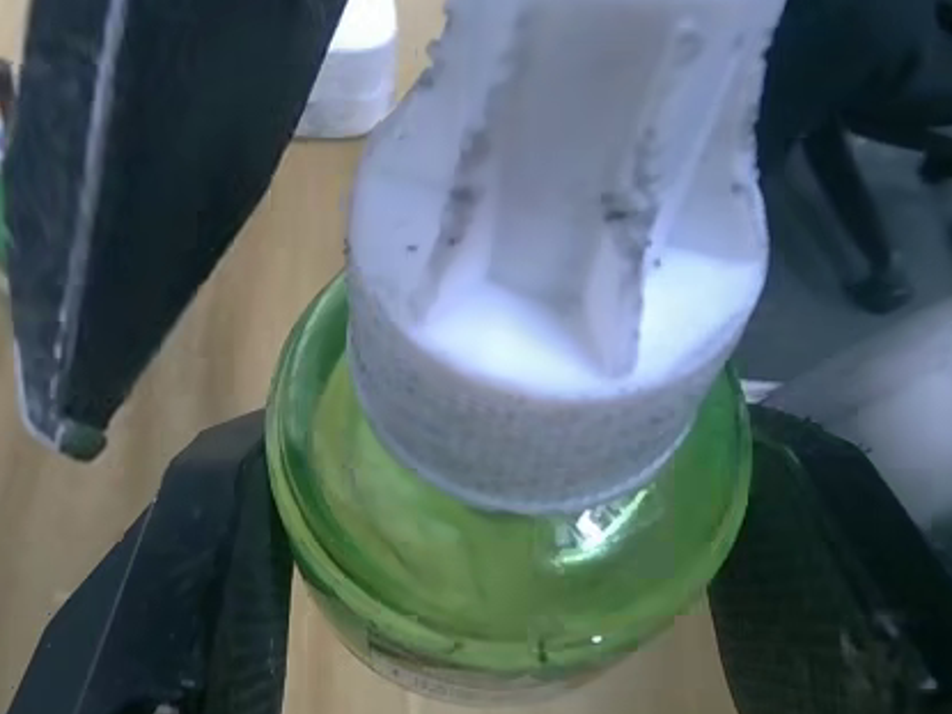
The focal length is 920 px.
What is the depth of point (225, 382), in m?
0.275
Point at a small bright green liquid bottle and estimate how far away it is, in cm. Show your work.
Position in the image: (471, 604)
Edge pixels: (269, 458), (717, 567)
Span in the image = sqrt((717 - 269)^2 + (567 - 458)^2) = 461 px
Physical span: about 3.7 cm
Depth = focal length * physical span / span in the image = 920 * 3.7 / 461 = 7.4 cm
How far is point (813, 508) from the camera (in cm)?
6.8
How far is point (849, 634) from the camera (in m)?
0.062
